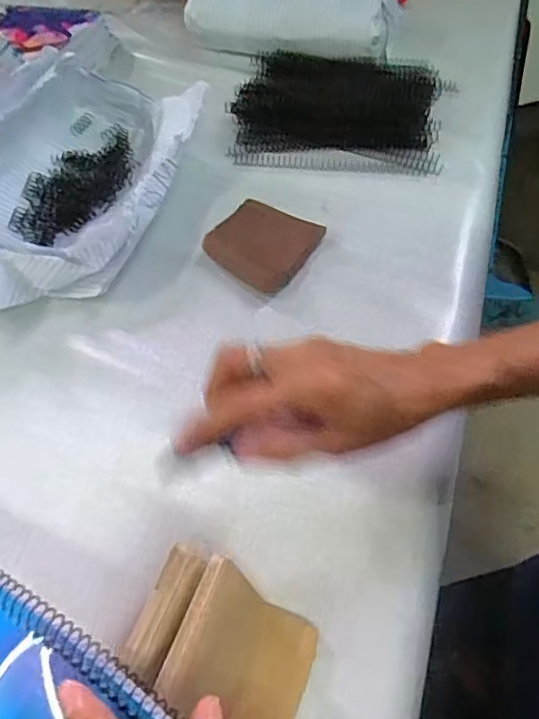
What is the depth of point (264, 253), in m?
0.53
